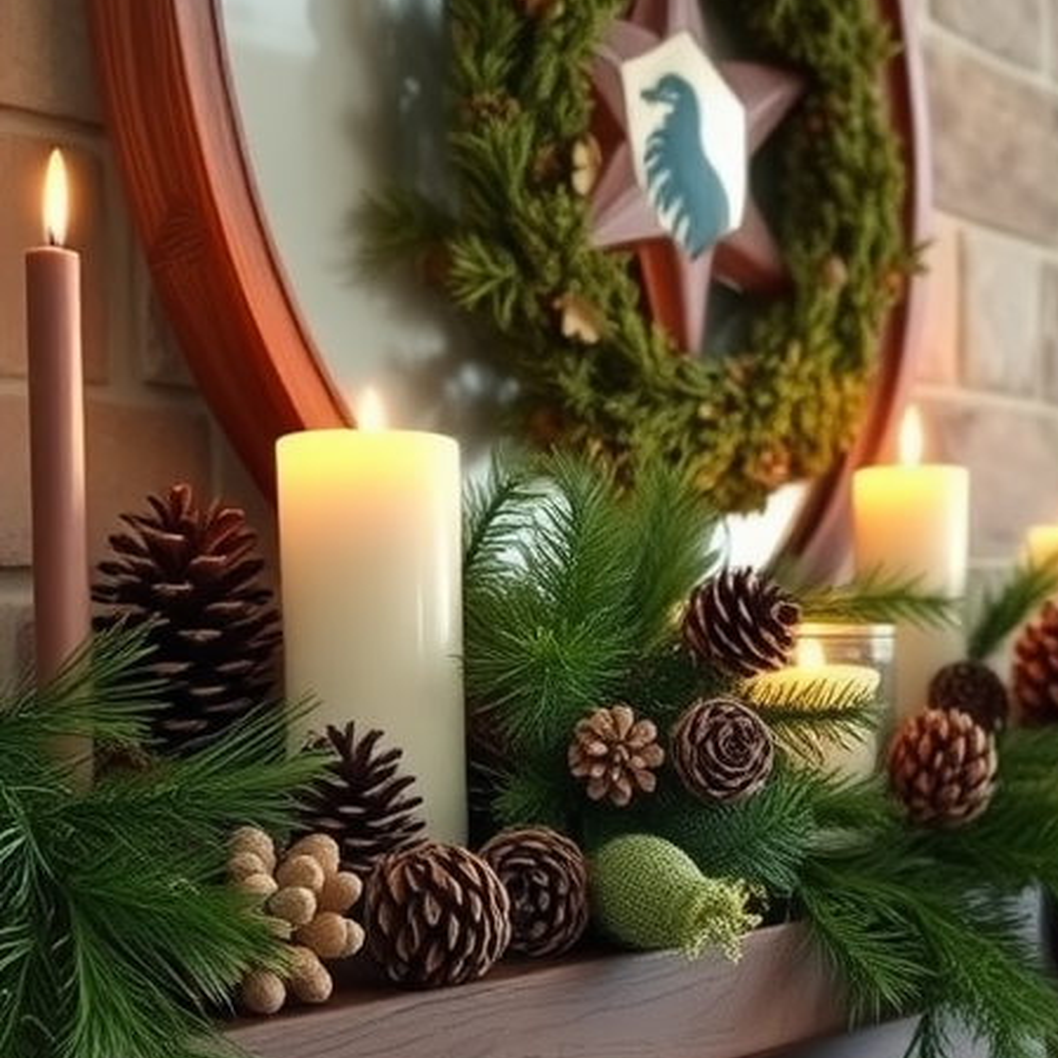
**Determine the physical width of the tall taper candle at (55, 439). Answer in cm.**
2 cm.

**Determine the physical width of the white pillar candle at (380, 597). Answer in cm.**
7 cm.

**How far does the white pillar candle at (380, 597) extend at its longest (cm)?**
17 cm.

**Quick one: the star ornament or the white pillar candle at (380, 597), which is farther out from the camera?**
The star ornament.

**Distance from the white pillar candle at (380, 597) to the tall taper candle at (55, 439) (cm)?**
20 cm.

